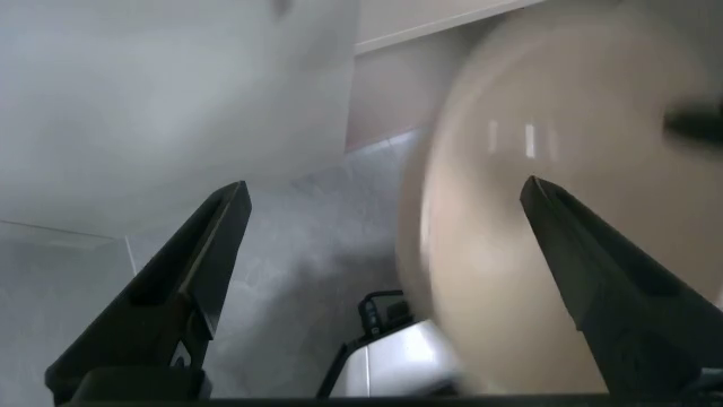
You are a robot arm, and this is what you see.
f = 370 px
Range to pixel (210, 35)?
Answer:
8.9 inches.
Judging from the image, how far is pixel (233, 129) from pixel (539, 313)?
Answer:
12.1 inches.
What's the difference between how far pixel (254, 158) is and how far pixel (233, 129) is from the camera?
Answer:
3.8 inches.
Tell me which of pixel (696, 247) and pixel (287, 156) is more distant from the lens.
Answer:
Pixel (287, 156).
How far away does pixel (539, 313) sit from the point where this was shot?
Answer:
6.7 inches.
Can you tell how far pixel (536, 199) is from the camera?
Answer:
4.8 inches.
